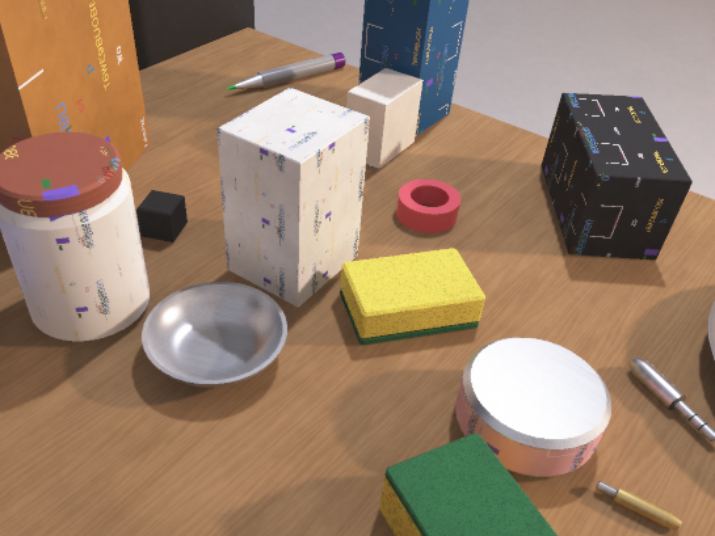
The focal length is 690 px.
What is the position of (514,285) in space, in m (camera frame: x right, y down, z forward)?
(0.118, 0.013, 0.533)

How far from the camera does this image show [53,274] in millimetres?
410

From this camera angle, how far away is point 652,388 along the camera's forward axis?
452 mm

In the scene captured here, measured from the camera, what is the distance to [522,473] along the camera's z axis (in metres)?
0.397

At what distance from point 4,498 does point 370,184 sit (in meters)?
0.393

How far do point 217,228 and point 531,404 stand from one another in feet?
0.958

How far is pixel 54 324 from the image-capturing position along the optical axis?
0.439 meters

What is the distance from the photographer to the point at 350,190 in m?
0.491

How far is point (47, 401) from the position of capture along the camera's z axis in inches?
16.34

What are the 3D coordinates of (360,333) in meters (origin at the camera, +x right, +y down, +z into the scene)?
(0.001, 0.045, 0.467)

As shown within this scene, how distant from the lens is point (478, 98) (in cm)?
278.7

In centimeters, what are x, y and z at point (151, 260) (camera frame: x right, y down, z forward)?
(-16.0, -0.6, 52.7)

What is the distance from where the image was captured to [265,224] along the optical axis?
0.469m

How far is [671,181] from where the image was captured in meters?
0.521
